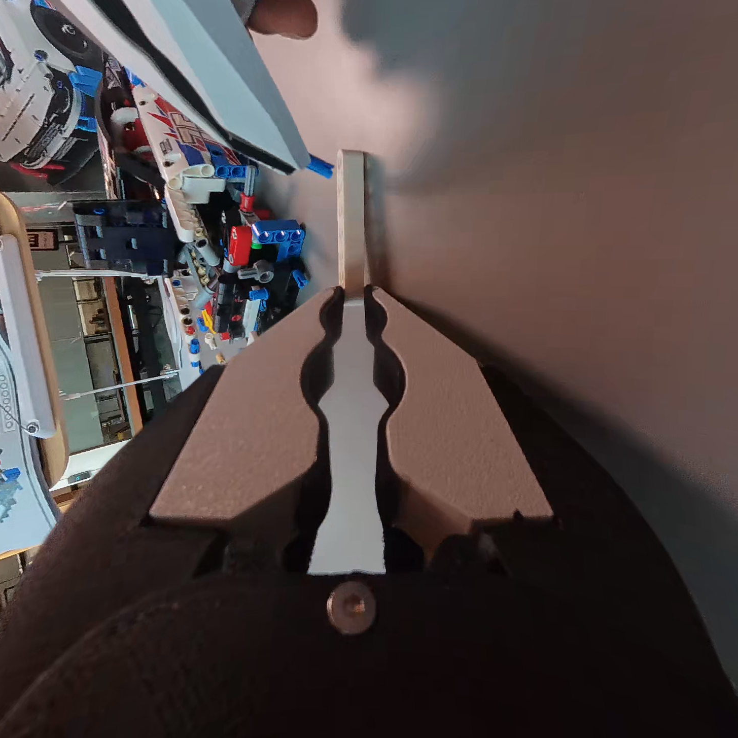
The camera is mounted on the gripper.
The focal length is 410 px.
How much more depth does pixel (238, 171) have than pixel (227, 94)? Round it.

11 cm

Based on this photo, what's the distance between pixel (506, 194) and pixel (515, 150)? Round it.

1 cm

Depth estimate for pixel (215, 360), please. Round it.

40 cm

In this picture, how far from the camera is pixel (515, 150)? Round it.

9 cm

